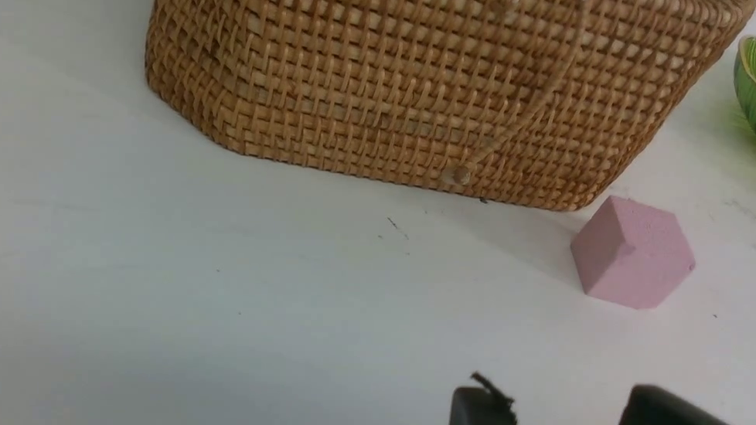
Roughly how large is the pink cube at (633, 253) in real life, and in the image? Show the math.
True size ≈ 4.8 cm
Edge pixels: (618, 303), (648, 206)
Size in pixels = √((648 - 618)² + (303 - 206)²) = 102 px
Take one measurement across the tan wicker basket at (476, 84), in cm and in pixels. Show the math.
True size ≈ 24.4 cm
Edge pixels: (155, 91), (686, 91)
Size in pixels = 686 - 155 = 531 px
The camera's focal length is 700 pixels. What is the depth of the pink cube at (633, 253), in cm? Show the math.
Distance = focal length · true size / size in pixels = 700 · 4.8 / 102 = 32.9 cm
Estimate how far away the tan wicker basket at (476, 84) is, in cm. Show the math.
Distance = focal length · true size / size in pixels = 700 · 24.4 / 531 = 32.2 cm
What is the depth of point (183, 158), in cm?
31.2
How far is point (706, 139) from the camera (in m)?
0.496
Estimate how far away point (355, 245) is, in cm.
30.5
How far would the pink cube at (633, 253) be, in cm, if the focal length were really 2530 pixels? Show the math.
Distance = focal length · true size / size in pixels = 2530 · 4.8 / 102 = 119.1 cm
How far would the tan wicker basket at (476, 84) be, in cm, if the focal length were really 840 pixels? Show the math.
Distance = focal length · true size / size in pixels = 840 · 24.4 / 531 = 38.6 cm
